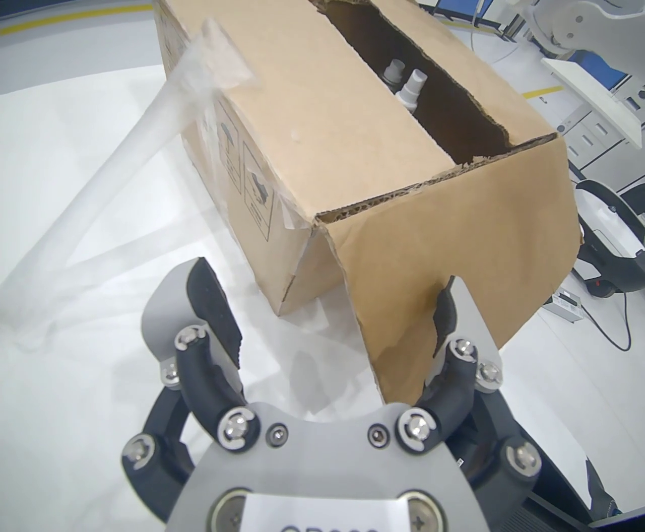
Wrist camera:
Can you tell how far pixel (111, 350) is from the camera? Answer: The camera is 187 millimetres from pixel (111, 350).
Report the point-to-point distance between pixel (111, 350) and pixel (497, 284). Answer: Roughly 296 millimetres in a straight line.
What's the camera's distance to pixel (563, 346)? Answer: Depth: 1149 millimetres.
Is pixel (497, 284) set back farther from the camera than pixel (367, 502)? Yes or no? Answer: Yes.
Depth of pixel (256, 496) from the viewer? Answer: The depth is 46 millimetres.
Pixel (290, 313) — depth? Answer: Maybe 240 millimetres.
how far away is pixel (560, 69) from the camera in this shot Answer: Estimated at 1069 millimetres.
